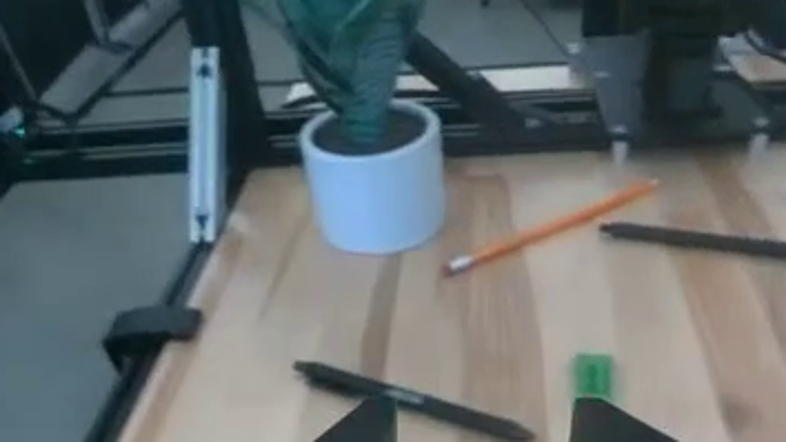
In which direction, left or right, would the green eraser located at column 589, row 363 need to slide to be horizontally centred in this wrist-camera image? left
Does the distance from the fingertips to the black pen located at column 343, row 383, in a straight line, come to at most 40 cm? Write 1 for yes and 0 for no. 1
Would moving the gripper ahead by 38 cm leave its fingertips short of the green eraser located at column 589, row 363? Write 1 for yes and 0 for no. 0
